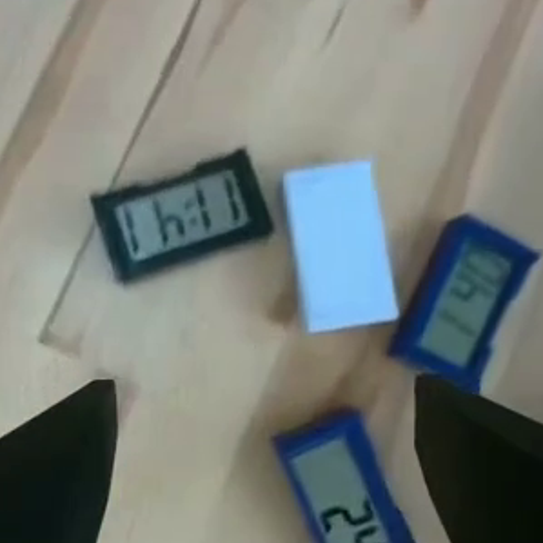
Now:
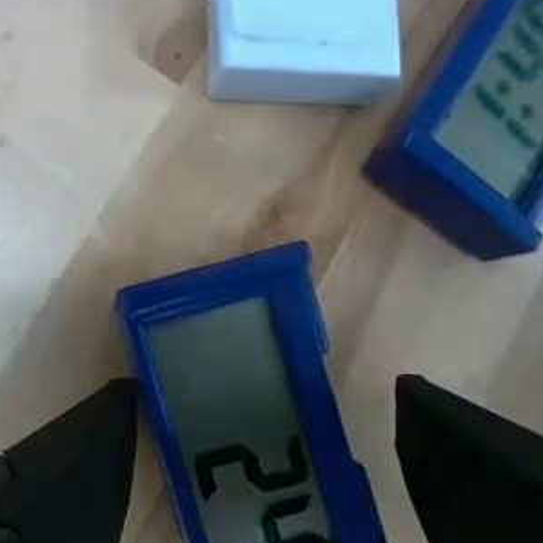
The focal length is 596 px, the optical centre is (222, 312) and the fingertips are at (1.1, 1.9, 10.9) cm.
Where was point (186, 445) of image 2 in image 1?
[315, 507]
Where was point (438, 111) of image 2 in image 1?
[420, 331]
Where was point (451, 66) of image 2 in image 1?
[424, 303]
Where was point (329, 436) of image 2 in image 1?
[383, 499]
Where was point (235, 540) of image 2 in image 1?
out of view
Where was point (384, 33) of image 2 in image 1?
[386, 300]
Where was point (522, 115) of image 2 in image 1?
[466, 319]
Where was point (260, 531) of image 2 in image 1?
out of view
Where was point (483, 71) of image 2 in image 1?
[442, 302]
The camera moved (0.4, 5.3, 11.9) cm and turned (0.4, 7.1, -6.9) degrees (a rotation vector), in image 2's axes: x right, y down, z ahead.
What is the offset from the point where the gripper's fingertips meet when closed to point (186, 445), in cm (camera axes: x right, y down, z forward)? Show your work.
Same point in image 1: (315, 507)
Lens distortion: small
Corrected for the turn = (315, 507) rotated by (-0.4, -7.1, 6.9) degrees = (217, 515)
Shift in y = 515 - 445 = 70 px
Pixels from centre = 515 - 312 = 203 px
Depth = (focal length × move down - pixels from centre × move ahead) / shift = (596 × 5.3 - 203 × 11.9) / 70 = (3158.8 - 2415.7) / 70 = 743.1 / 70 = 10.6 cm
Right of the camera = (x - centre x) × depth / focal length = (186 - 222) × 10.6 / 596 = -0.6 cm
Down from the camera = (y - centre y) × depth / focal length = (445 - 312) × 10.6 / 596 = 2.4 cm
From the fingertips = (right, down, depth) - fingertips = (-0.6, 2.4, 10.6) - (1.1, 1.9, 10.9) = (-1.7, 0.5, -0.3) cm
Between the fingers? yes
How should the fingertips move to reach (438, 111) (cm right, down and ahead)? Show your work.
Same point in image 1: (420, 331)
Lens distortion: small
Corrected for the turn = (420, 331) rotated by (-0.4, -7.1, 6.9) degrees = (337, 353)
Shift in y = 353 - 111 = 242 px
Pixels from centre = 353 - 312 = 41 px
Depth = (focal length × move down - pixels from centre × move ahead) / shift = (596 × 5.3 - 41 × 11.9) / 242 = (3158.8 - 487.9) / 242 = 2670.9 / 242 = 11.0 cm
Right of the camera = (x - centre x) × depth / focal length = (438 - 222) × 11.0 / 596 = 4.0 cm
Down from the camera = (y - centre y) × depth / focal length = (111 - 312) × 11.0 / 596 = -3.7 cm
From the fingertips = (right, down, depth) - fingertips = (4.0, -3.7, 11.0) - (1.1, 1.9, 10.9) = (2.9, -5.6, 0.1) cm
Between the fingers? no
